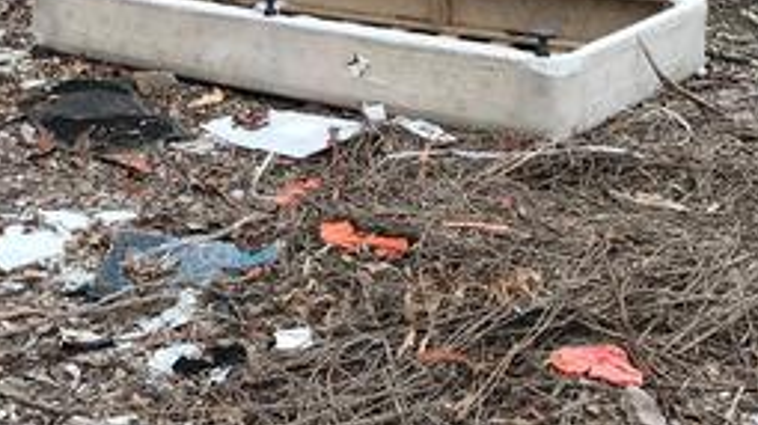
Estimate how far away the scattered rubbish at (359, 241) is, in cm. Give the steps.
Endpoints: (318, 227), (409, 252)
Actual size ~ 26.1 cm
Size in the image = sqrt((409 - 318)**2 + (252 - 227)**2) = 94 px
Focal length ~ 1510 px
Distance = focal length * actual size / size in the image = 1510 * 26.1 / 94 = 419.3 cm
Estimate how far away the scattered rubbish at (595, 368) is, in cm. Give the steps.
Endpoints: (549, 354), (644, 375)
Actual size ~ 22.8 cm
Size in the image = sqrt((644 - 549)**2 + (375 - 354)**2) = 97 px
Distance = focal length * actual size / size in the image = 1510 * 22.8 / 97 = 354.9 cm
